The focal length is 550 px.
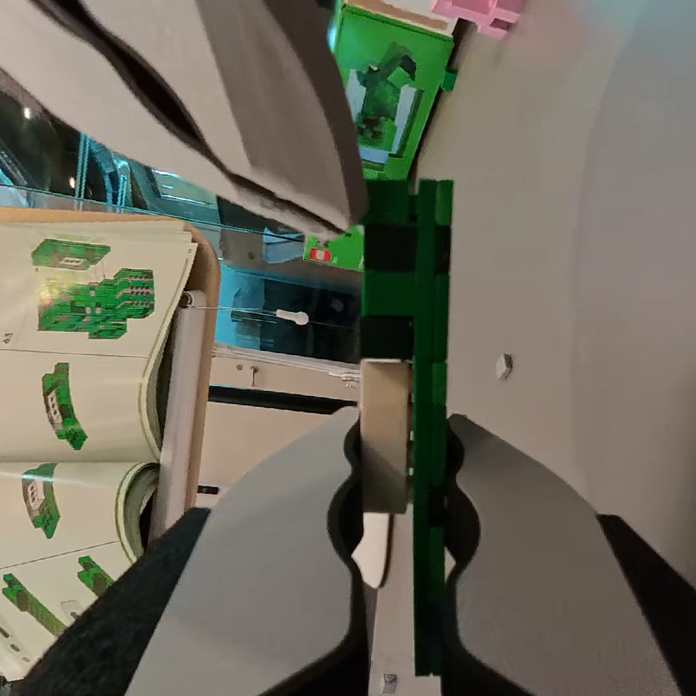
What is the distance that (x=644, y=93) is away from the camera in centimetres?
17.2

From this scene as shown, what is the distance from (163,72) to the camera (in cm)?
9.1

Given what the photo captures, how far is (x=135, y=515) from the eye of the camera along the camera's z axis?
0.38m

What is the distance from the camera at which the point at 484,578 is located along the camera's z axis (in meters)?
0.07

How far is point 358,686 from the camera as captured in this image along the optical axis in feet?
0.22

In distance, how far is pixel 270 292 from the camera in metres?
4.19

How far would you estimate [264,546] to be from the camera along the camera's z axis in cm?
8.4

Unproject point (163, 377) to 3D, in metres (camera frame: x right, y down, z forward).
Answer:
(-0.140, 0.029, 0.449)

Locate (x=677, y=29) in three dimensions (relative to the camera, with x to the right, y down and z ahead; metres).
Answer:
(0.090, -0.083, 0.161)

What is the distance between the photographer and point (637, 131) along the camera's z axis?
170 mm

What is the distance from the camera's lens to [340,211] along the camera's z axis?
100 millimetres
